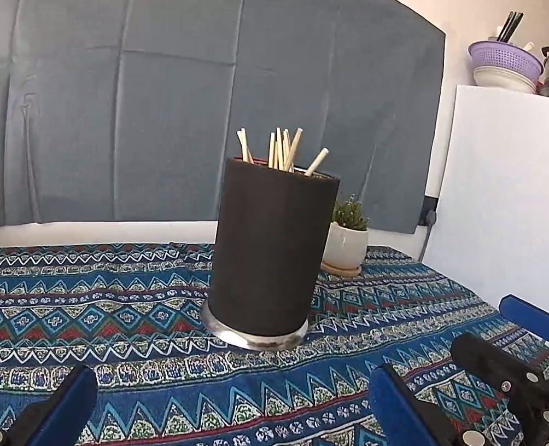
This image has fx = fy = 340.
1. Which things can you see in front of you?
I can see a dark cylindrical holder with light sticks in it, a potted plant, a patterned cloth, a grey hanging cloth, a tall white object with a purple basket on top, and parts of my gripper.
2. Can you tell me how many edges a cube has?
A cube has twelve edges.
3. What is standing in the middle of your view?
It is a dark cylindrical holder with light-coloured sticks poking out of the top.
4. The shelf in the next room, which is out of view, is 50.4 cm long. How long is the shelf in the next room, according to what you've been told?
50.4 cm
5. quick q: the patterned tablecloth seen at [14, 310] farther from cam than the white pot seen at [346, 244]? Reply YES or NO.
NO
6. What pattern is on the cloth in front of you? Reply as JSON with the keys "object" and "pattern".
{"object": "cloth", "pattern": "bands of zigzags, triangles and diamonds"}
